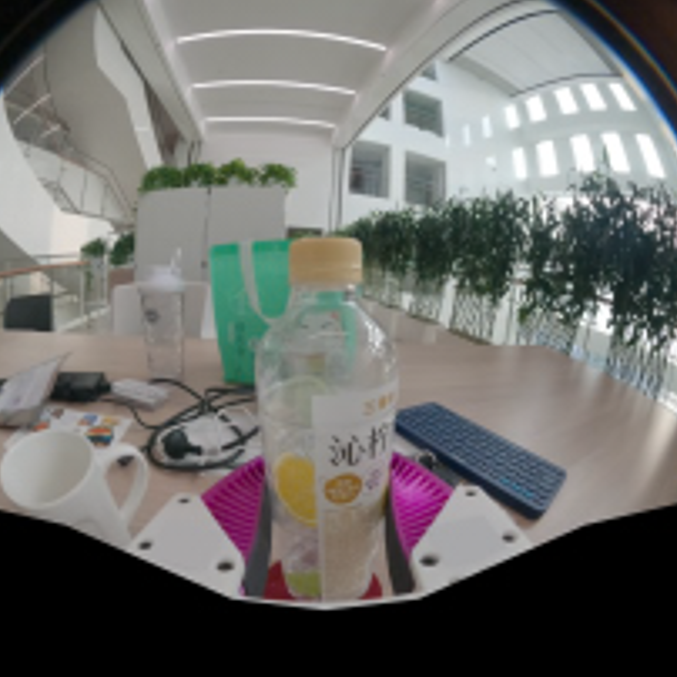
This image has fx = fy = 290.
How far is the point at (132, 430) from me, looking through this camera (m)? Roughly is fine. -> 0.3 meters
What's the distance between the point at (447, 246) and the point at (159, 249) (m)? Roughly is fine. -> 3.1 meters
Compute the norm of the vector from the point at (366, 273) to the point at (132, 430). (Unit: m) Roughly is fine. -> 4.7 meters
